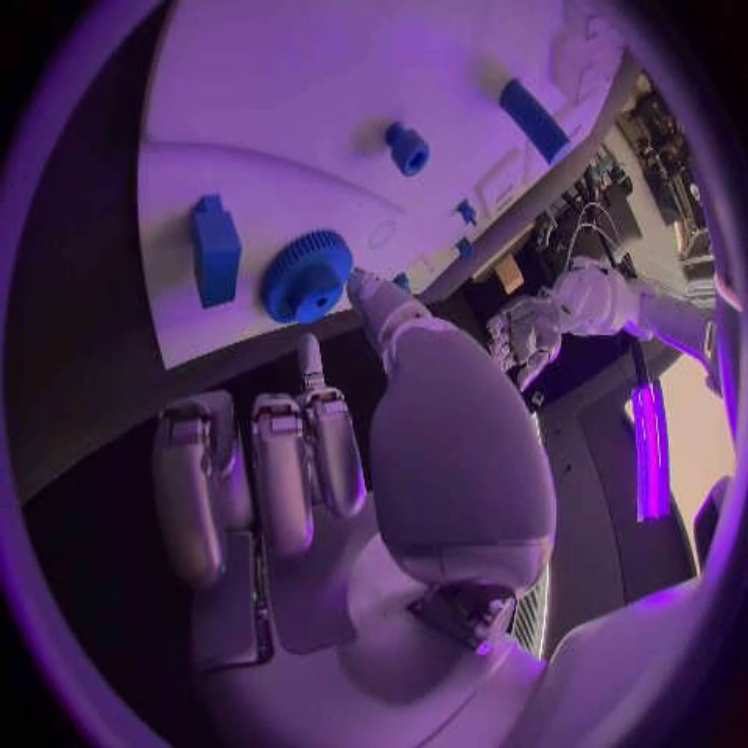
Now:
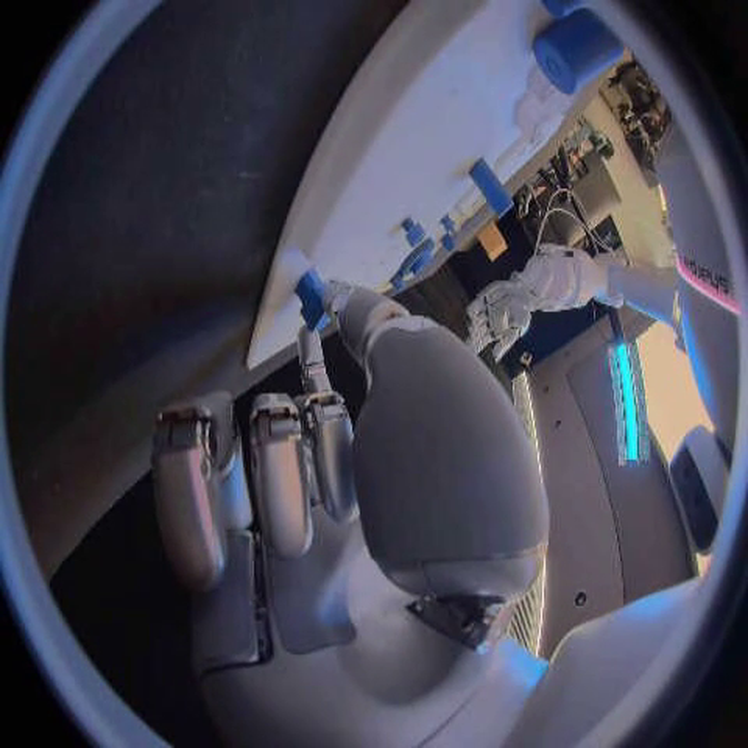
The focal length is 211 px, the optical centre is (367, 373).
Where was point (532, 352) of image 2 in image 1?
[544, 393]
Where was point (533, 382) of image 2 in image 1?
[544, 424]
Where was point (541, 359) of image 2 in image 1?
[554, 399]
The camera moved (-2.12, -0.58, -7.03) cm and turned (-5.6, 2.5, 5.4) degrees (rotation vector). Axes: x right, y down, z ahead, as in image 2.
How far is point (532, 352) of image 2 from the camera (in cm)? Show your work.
Match in image 1: (544, 393)
Lens distortion: too large to triangulate
Depth by eye ~ 223.7 cm
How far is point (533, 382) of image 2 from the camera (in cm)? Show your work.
Match in image 1: (544, 424)
Lens distortion: too large to triangulate
Depth by eye ~ 212.0 cm
